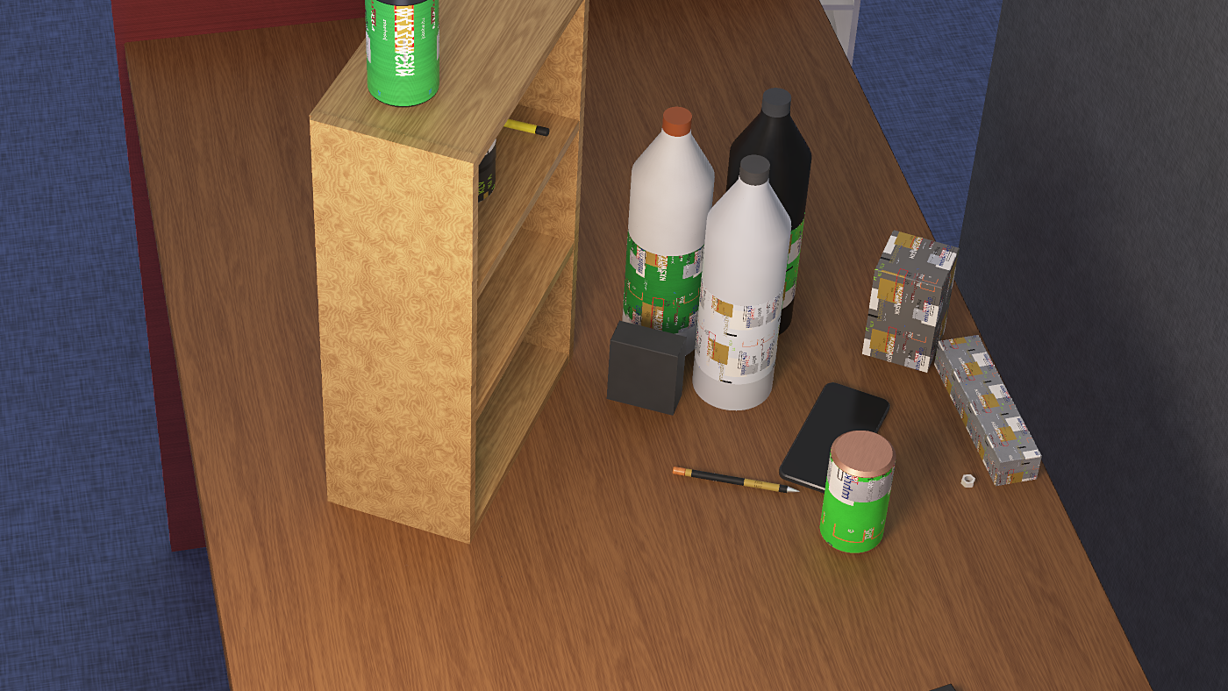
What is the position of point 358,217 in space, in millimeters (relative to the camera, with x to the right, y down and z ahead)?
(-237, -119, 2430)

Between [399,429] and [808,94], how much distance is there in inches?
34.72

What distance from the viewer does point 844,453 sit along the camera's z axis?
263.3cm

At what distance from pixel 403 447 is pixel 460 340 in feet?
0.596

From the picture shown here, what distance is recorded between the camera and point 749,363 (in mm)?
2796

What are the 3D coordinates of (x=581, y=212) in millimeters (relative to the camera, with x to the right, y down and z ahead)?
(-38, -156, 3069)

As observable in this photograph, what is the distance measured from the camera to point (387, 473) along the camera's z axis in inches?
104.66

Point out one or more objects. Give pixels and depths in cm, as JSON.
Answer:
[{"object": "box", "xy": [646, 367], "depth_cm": 279.6}, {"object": "can", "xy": [857, 491], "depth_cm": 263.1}]

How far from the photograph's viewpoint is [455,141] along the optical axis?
2358mm

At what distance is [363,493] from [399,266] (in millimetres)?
333

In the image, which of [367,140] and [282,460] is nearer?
[367,140]

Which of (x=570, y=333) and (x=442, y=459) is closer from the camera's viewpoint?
(x=442, y=459)

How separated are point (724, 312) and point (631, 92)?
57.0cm

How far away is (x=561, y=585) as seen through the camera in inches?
104.38

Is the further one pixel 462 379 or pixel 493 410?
pixel 493 410

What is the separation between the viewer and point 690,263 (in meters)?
2.804

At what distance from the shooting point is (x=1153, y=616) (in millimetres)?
3336

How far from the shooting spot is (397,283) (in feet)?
8.105
